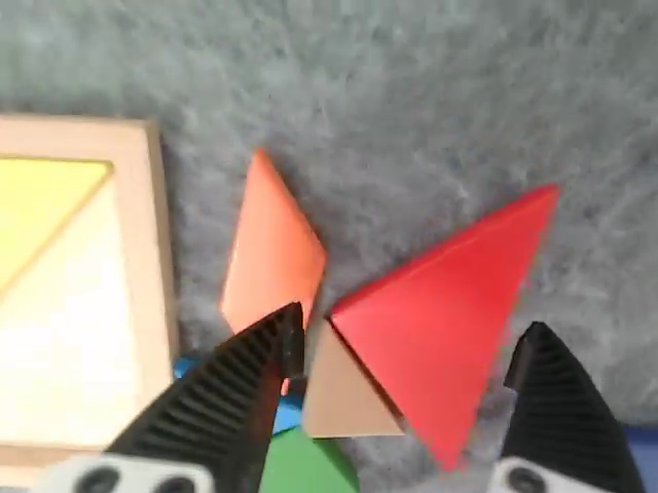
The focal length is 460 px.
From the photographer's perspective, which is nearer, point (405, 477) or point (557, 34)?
point (557, 34)

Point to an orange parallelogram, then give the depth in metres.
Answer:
(270,258), 0.132 metres

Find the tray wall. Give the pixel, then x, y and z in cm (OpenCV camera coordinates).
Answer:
(156, 258), at (-5.1, 0.3, 13.1)

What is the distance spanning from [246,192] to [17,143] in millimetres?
61

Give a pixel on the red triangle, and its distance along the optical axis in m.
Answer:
[443,303], 0.135 m

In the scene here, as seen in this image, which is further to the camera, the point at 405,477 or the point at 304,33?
the point at 405,477

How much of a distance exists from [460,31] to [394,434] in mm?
124

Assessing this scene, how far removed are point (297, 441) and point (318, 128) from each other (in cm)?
9.8

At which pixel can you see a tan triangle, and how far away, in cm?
(345, 396), 14.8 cm

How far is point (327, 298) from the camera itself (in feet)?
0.476

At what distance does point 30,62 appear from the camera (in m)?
0.125

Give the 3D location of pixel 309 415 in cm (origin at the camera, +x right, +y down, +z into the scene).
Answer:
(-0.9, 5.4, 14.8)

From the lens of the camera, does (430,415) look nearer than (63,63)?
No

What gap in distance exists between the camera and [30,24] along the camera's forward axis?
0.122m

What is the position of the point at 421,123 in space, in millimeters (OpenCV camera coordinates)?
(23, -34, 128)

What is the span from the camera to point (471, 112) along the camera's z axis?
0.414 ft

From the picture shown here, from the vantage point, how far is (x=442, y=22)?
120 millimetres

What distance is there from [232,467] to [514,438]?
0.162ft

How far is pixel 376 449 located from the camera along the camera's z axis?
16.3cm

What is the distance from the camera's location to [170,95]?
127 mm

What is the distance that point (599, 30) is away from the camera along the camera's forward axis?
0.390 ft
